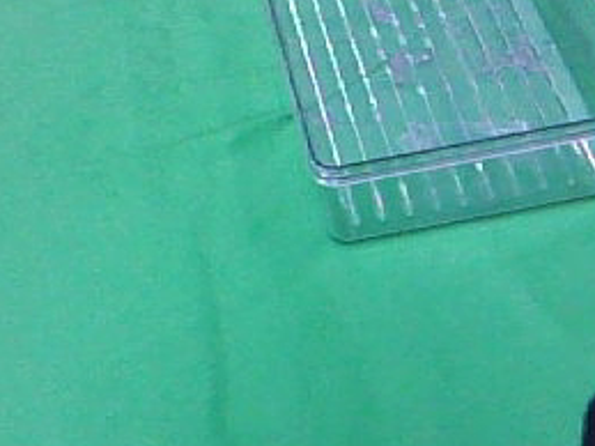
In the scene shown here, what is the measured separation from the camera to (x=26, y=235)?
1.511 feet

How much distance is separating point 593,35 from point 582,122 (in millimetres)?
64

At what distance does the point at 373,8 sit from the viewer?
0.532m

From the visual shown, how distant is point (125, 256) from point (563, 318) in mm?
170

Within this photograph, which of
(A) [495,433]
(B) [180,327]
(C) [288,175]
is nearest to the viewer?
(A) [495,433]

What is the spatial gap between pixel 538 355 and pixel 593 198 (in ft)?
0.252

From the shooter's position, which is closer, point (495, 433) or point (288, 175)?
point (495, 433)

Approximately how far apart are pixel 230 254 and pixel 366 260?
5.4 centimetres

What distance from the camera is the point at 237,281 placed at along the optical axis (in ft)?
1.441

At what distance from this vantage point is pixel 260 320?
1.403ft

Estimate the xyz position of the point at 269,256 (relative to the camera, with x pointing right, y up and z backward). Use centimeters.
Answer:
(-1.1, -1.3, -44.6)

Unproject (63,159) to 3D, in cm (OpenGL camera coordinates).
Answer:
(-10.1, 2.7, -48.5)

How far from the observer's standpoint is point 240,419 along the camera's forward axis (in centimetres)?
40.2

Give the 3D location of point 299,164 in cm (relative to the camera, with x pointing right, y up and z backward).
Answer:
(0.1, 2.5, -47.5)

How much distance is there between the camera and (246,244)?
450 millimetres

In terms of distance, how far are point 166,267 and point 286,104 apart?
0.099 m

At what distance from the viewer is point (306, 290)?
17.13 inches

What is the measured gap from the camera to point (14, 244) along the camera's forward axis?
0.458 m

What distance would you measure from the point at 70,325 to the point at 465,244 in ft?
0.510

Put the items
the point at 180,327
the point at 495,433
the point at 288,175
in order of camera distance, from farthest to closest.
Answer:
the point at 288,175, the point at 180,327, the point at 495,433

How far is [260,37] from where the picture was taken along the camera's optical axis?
20.70 inches
